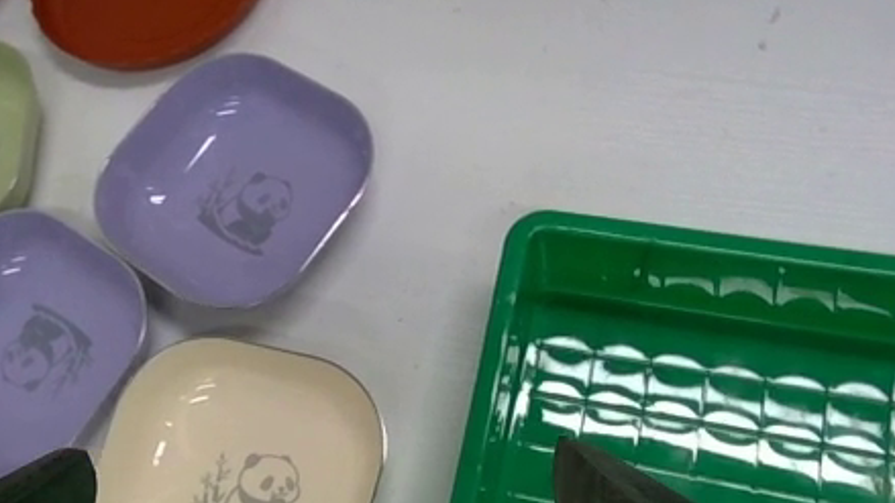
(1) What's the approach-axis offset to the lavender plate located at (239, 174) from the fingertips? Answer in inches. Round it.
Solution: 12 inches in the pointing direction.
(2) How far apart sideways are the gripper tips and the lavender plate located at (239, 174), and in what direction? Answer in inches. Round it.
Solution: 2 inches left, approximately.
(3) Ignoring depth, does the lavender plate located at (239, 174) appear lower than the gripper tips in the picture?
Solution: No.
